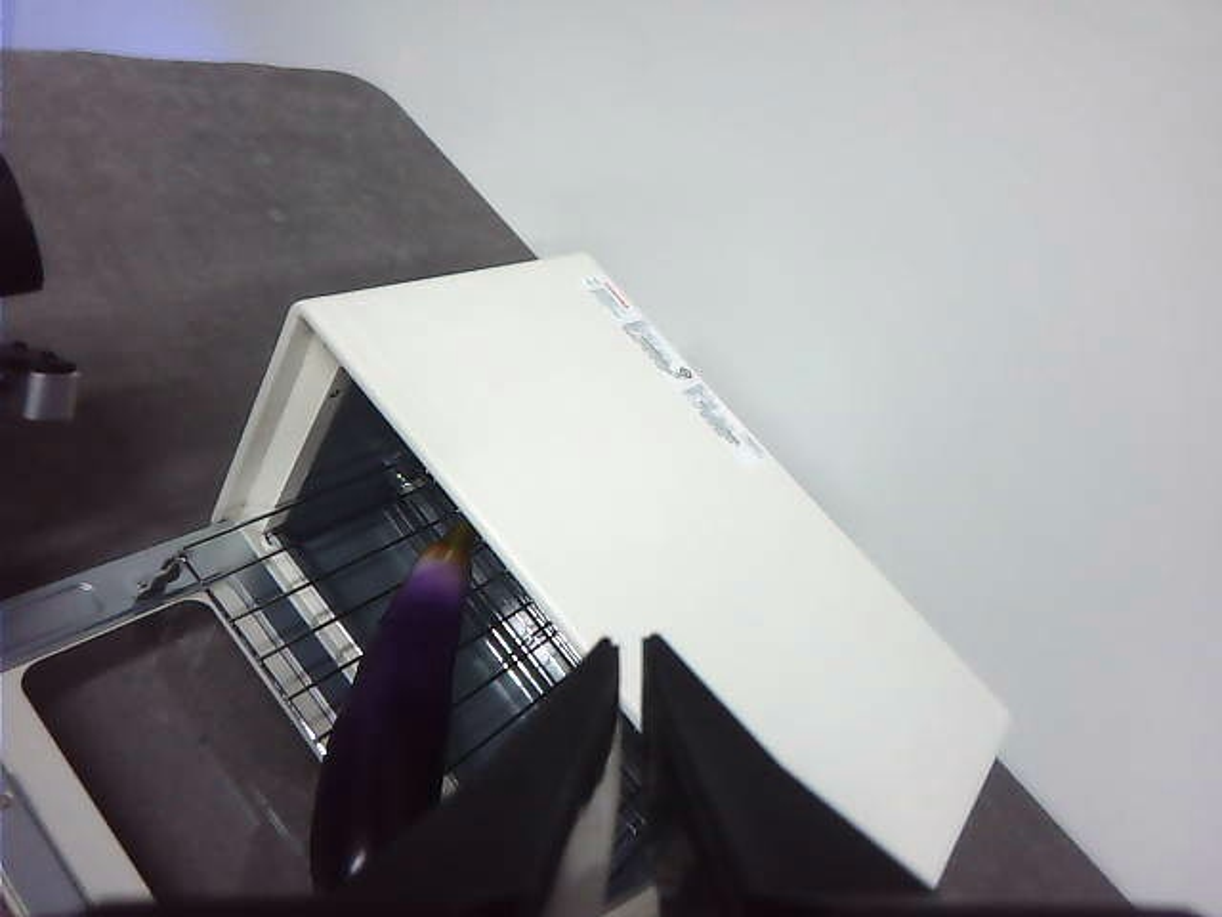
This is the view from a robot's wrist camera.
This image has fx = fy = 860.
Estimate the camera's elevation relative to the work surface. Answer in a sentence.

It's 0.458m up.

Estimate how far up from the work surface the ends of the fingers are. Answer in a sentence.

The tips are 0.366m up.

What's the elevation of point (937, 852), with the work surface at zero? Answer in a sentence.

Its height is 0.203m.

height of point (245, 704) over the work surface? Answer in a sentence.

Its height is 0.000m.

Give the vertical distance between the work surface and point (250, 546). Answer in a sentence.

It's 0.041m up.

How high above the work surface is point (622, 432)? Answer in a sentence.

Its height is 0.201m.

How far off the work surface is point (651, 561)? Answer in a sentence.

Its height is 0.202m.

